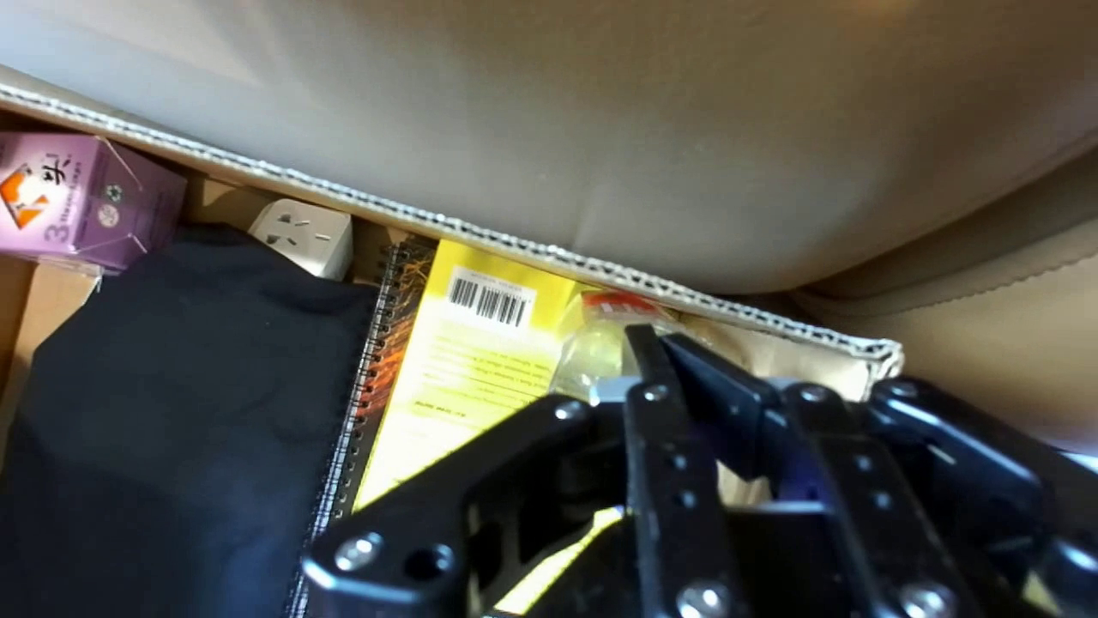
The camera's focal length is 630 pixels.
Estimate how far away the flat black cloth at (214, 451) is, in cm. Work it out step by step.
Actual size ≈ 17.4 cm
Endpoints: (23, 395), (323, 484)
Apparent size = sqrt((323 - 23)^2 + (484 - 395)^2) = 313 px
Distance from the camera = focal length * actual size / apparent size = 630 * 17.4 / 313 = 35.0 cm
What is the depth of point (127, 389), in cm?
34.9
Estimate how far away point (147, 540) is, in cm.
34.9
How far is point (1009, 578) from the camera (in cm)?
9.7
